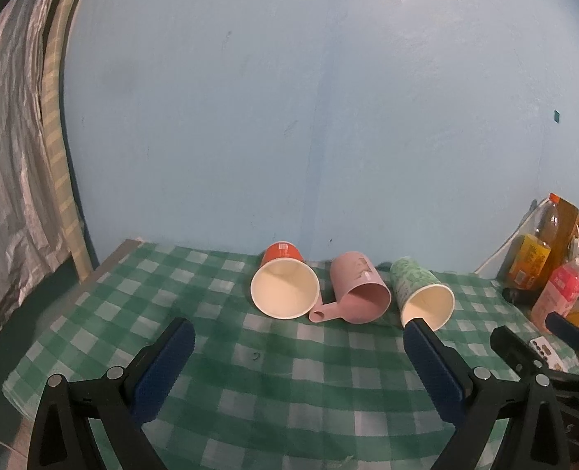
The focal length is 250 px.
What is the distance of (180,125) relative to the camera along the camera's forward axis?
0.368 metres

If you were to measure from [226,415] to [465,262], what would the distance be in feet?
1.822

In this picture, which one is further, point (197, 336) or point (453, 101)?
point (453, 101)

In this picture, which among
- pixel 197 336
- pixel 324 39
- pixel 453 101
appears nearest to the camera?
pixel 197 336

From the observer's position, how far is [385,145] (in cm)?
38.0

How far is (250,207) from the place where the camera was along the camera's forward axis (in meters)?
0.432

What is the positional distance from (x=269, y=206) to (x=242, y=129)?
0.140 meters

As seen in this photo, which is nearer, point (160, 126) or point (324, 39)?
point (324, 39)

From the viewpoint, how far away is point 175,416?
0.178 meters

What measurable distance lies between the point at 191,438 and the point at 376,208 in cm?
43.2

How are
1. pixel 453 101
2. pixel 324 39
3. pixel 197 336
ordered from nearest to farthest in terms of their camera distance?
pixel 197 336 → pixel 324 39 → pixel 453 101

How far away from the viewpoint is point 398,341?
307mm

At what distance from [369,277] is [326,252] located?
0.159 meters

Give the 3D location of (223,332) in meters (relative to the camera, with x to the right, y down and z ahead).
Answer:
(-0.083, 0.120, 0.290)

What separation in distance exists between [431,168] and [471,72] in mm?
217

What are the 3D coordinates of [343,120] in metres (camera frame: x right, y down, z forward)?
(0.083, -0.182, 0.366)

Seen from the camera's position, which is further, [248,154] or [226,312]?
[248,154]

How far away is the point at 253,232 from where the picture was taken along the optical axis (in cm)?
45.2

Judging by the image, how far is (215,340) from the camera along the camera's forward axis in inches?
10.87

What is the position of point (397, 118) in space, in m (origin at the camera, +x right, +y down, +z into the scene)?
(0.175, -0.194, 0.357)

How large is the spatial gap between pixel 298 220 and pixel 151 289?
270mm

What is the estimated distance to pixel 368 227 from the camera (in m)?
0.446

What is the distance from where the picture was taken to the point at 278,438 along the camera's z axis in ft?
0.582
